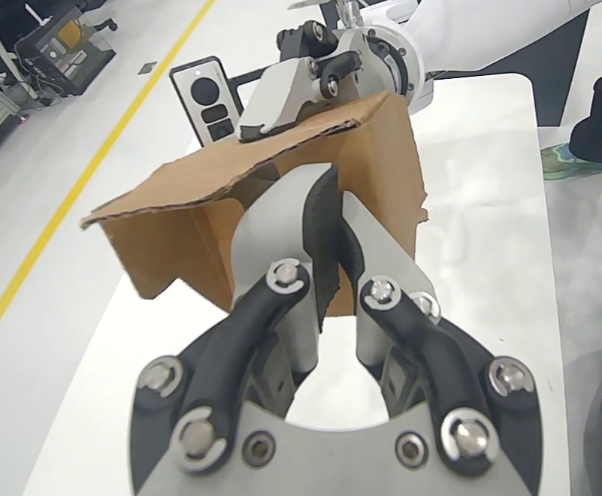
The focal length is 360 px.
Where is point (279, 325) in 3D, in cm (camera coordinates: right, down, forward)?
(-0.5, 1.8, 8.7)

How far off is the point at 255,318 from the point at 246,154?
0.059 meters

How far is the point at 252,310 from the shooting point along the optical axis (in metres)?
0.086

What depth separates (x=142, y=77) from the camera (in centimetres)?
232.8

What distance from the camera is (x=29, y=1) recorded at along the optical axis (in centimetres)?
236.3

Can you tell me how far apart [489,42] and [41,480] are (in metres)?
0.691

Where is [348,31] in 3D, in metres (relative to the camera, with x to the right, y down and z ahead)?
(0.026, -0.120, 0.185)

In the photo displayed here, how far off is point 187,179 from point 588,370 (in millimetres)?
1084

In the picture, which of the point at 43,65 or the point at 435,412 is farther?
the point at 43,65

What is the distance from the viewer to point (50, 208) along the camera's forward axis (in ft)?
6.472

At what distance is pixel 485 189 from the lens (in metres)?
0.428

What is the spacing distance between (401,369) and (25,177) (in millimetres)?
2763

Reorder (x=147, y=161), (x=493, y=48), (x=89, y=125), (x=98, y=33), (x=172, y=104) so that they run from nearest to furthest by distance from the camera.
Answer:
1. (x=493, y=48)
2. (x=147, y=161)
3. (x=172, y=104)
4. (x=89, y=125)
5. (x=98, y=33)

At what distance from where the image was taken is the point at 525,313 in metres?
0.357

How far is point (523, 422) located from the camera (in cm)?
6.4

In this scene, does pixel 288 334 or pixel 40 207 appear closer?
pixel 288 334

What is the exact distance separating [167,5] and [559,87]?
3.057m

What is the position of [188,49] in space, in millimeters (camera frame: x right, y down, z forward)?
(-761, -1311, 2302)

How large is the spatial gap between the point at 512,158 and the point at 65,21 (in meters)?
3.108

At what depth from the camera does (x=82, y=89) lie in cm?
250.7

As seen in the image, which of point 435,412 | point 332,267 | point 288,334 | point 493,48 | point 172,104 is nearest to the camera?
point 435,412

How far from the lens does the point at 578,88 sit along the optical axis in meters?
1.150

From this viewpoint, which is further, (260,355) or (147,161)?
(147,161)
